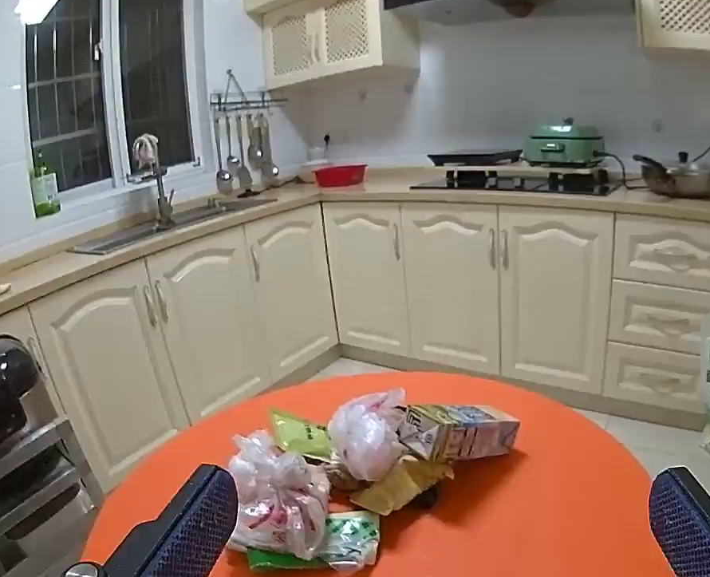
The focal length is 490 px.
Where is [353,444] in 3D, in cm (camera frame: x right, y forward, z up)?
(-0.3, 42.5, -13.9)

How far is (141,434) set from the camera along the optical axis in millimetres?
1531

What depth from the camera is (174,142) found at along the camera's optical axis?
89.63 inches

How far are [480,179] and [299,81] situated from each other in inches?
45.80

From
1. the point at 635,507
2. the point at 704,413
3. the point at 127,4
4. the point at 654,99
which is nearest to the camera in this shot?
the point at 635,507

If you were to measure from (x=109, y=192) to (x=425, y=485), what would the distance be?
2026 millimetres

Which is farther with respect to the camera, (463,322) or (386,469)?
(463,322)

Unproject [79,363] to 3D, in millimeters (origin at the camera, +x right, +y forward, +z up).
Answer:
(-868, 1351, -206)

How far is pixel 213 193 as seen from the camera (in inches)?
92.57

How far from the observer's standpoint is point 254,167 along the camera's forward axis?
8.264 ft

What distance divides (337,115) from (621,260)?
1781 millimetres

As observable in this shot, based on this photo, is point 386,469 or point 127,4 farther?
point 127,4

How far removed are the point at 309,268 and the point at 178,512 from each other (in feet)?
6.75

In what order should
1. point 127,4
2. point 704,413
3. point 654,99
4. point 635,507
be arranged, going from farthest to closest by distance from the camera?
point 127,4
point 654,99
point 704,413
point 635,507

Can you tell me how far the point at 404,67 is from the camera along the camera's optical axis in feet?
7.12

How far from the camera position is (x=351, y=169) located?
7.367ft

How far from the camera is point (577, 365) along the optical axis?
161.8cm

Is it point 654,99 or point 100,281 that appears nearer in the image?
point 100,281

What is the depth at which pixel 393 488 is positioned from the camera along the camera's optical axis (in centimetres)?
41.3

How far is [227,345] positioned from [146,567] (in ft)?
5.95

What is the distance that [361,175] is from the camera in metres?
2.29

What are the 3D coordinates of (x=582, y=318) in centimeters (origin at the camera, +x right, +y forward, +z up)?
(77.6, 155.7, -9.6)

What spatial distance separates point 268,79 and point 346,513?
2519 millimetres
